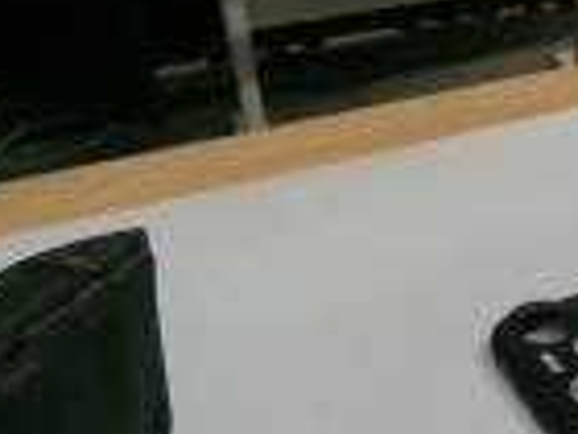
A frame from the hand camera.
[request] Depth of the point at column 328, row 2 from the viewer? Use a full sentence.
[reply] In camera coordinates, the point at column 328, row 2 has a depth of 6.0 feet.
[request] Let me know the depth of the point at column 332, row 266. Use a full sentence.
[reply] The depth of the point at column 332, row 266 is 1.2 feet.
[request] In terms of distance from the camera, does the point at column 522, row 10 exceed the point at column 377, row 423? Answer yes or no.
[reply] yes
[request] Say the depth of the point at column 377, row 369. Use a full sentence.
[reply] The point at column 377, row 369 is at a depth of 1.0 feet.
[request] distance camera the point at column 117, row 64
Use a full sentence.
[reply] Relative to the camera, the point at column 117, row 64 sits at a depth of 5.8 feet.
